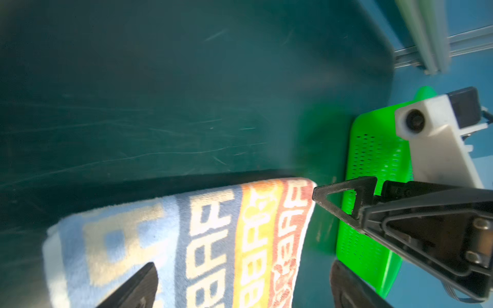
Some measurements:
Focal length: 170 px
Relative to my fingers, the towel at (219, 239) is on my left.
From the viewpoint of this photo, the towel is 0.16 m away.
